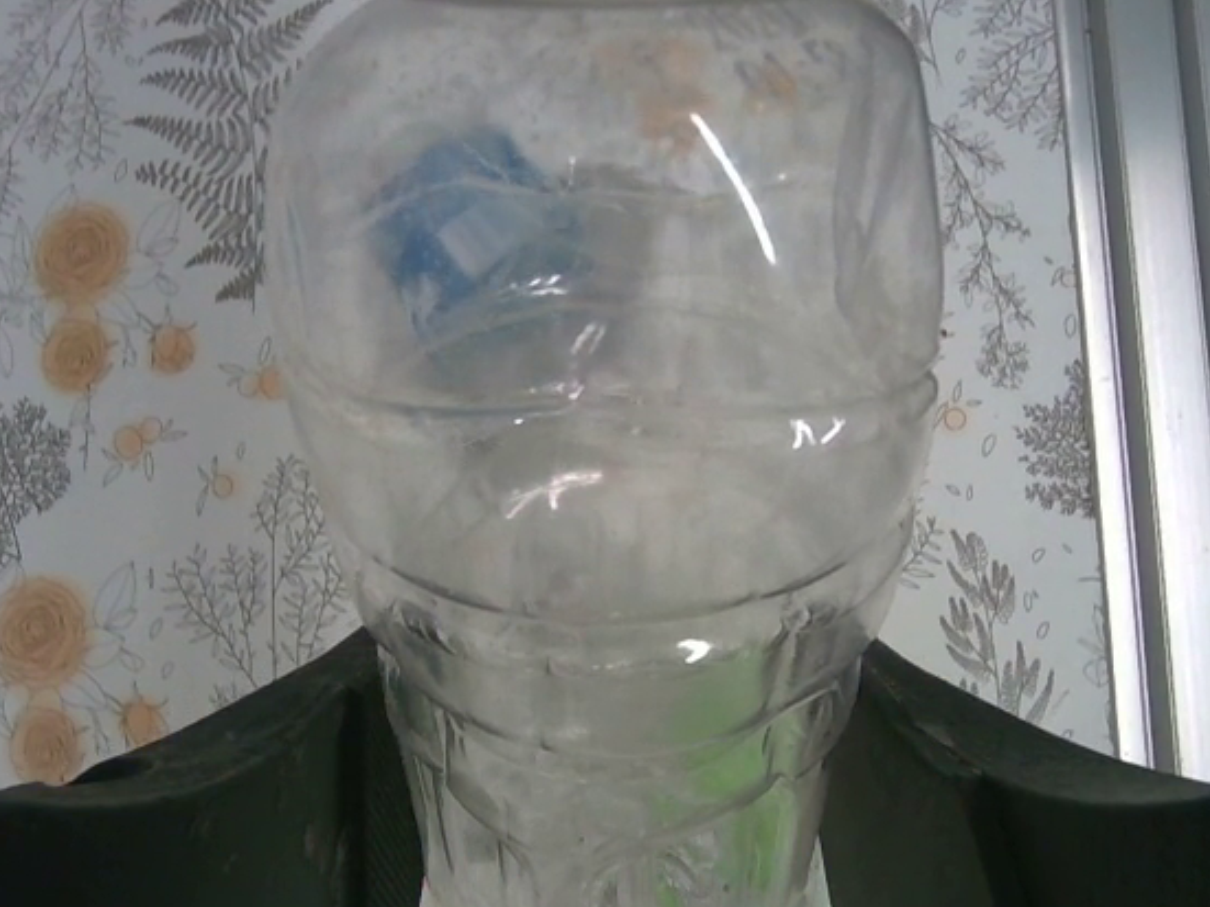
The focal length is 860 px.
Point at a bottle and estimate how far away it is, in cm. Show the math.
Pixel: (605, 275)
Edges: (323, 500), (912, 500)
Apparent span = 912 - 323 = 589 px
Physical span ≈ 20.5 cm
Depth = focal length × physical span / apparent span = 860 × 20.5 / 589 = 29.9 cm
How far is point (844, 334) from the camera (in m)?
0.297
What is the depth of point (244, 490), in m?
0.316
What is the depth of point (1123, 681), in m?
0.281
